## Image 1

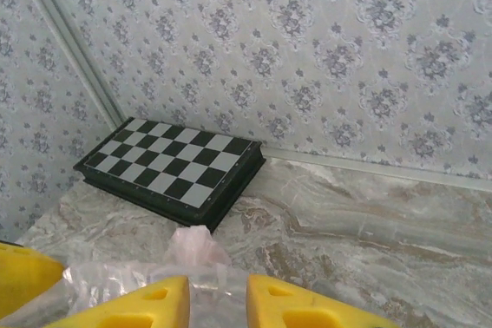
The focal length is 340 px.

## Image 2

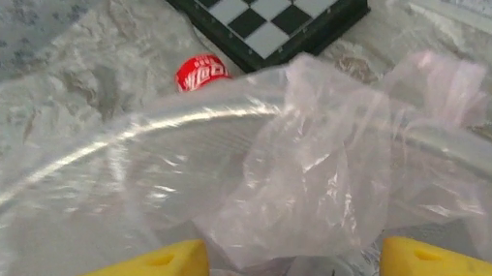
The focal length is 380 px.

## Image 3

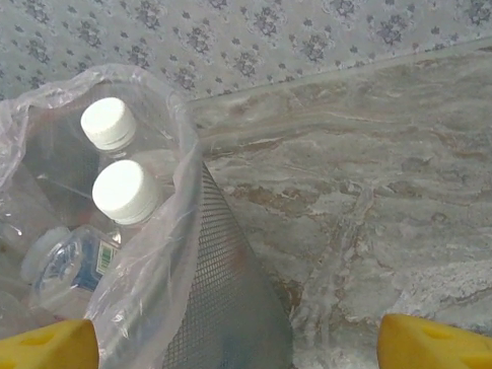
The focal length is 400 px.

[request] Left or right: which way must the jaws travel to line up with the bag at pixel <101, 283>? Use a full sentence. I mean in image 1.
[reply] To line up with the bag at pixel <101, 283>, the gripper must shift left.
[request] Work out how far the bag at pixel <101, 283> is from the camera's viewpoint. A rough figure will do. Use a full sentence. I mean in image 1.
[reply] The bag at pixel <101, 283> sits 16 cm from the camera.
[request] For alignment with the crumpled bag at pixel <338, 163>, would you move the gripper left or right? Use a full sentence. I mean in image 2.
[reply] For alignment with the crumpled bag at pixel <338, 163>, the direction of travel is right.
